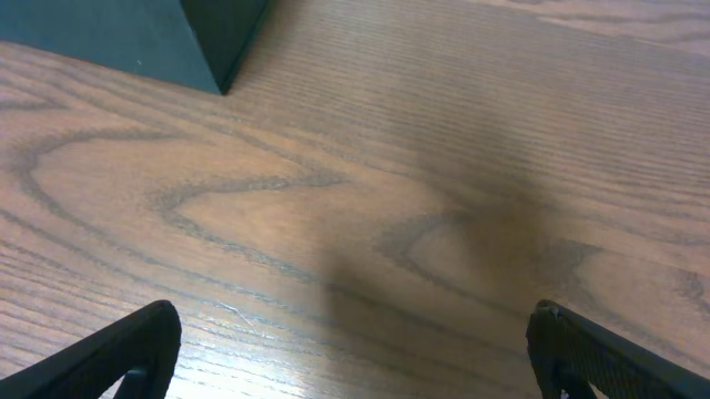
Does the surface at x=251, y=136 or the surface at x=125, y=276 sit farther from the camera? I think the surface at x=251, y=136.
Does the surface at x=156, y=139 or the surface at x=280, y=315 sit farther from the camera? I think the surface at x=156, y=139.
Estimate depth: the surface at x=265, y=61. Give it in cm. Maybe 25.7 cm.
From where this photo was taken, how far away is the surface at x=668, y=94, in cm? Depth: 25.9 cm.
